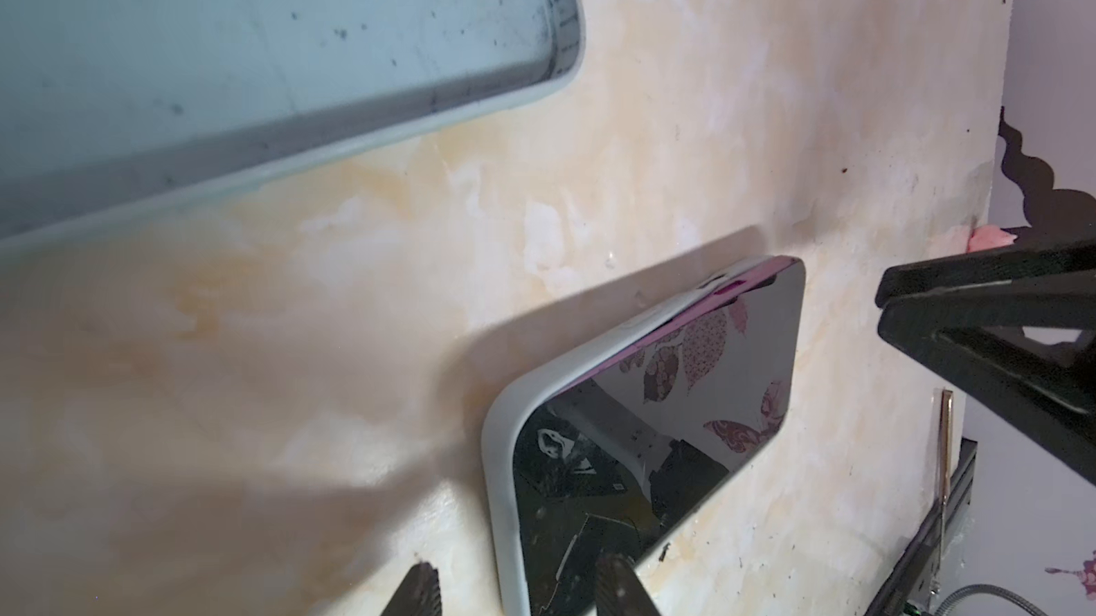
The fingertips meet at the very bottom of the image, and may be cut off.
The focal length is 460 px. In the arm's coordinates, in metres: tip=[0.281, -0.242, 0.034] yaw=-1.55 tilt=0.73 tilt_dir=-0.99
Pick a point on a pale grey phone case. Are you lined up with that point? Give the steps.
Pale grey phone case: at (502, 435)
Where the gripper would land if it went straight down: (450, 541)
Error right in the image ≈ 0.009 m
Error up in the image ≈ 0.027 m
Image right, in the arm's axes = (cos(yaw), sin(yaw)) = (cos(-1.55), sin(-1.55)) = (0.021, -1.000)
Image up, in the arm's axes = (-sin(yaw), cos(yaw)) = (1.000, 0.021)
Move = error right * image right + error up * image up = 0.009 * (0.021, -1.000) + 0.027 * (1.000, 0.021) = (0.027, -0.008) m
Goal = tip + move = (0.281, -0.242) + (0.027, -0.008) = (0.308, -0.250) m
Length of the move = sqrt(0.027^2 + (-0.008)^2) = 0.028 m
Lined up (within 0.02 m)? 0.028 >= 0.02, so no
